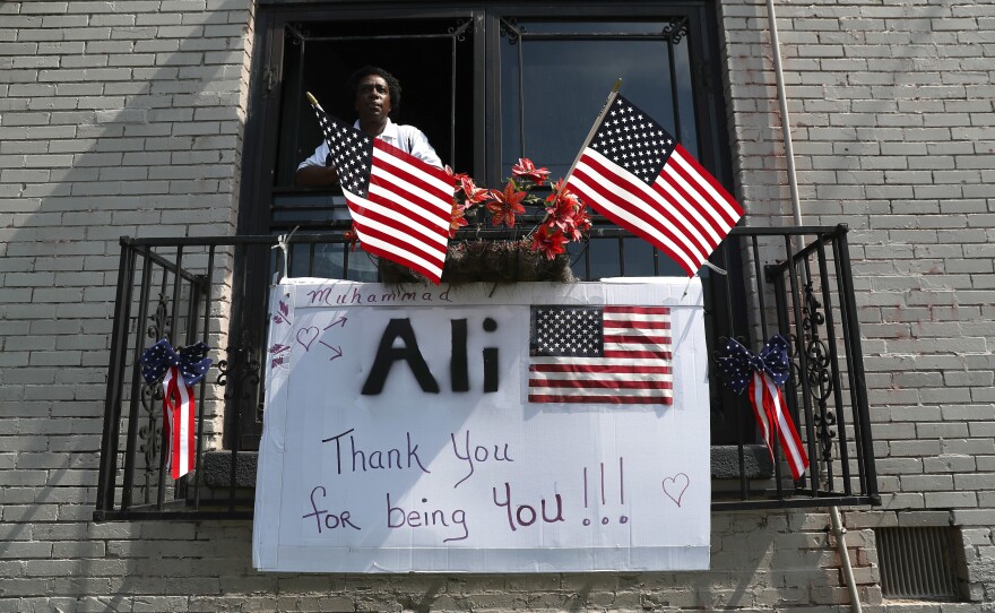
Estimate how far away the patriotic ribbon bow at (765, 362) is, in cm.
383.6
